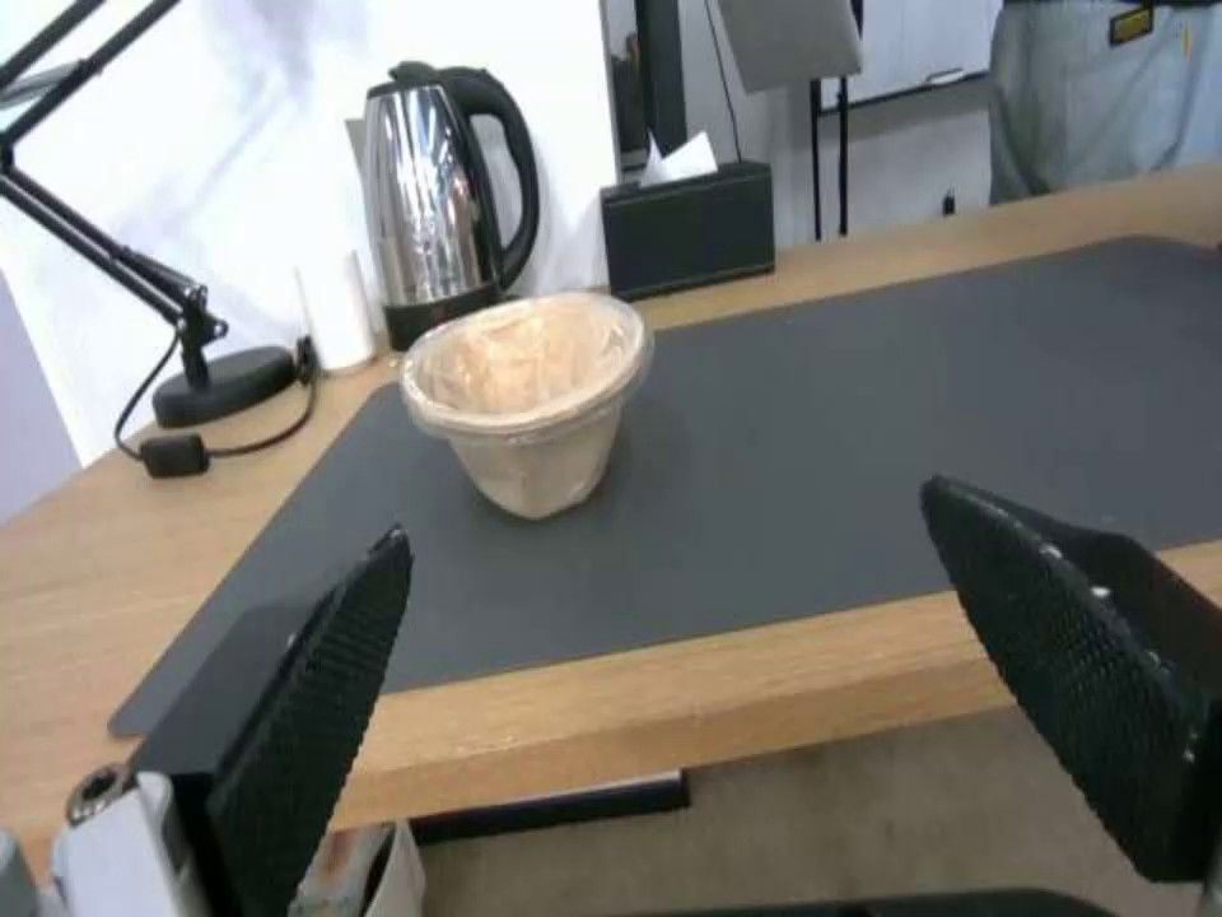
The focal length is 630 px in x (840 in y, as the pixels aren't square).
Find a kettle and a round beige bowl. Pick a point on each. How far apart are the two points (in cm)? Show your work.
Kettle: pixel (447, 265), depth ≈ 70.1 cm
Round beige bowl: pixel (523, 380), depth ≈ 45.1 cm
Gap across the image ≈ 17.2 cm
Depth gap = 70.1 − 45.1 = 25.0 cm
Total distance = √(gap across the image² + depth gap²) = √(17.2² + 25.0²) = 30.3 cm
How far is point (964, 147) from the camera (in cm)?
267.9
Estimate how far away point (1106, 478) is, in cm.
28.4
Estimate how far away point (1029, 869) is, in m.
1.03
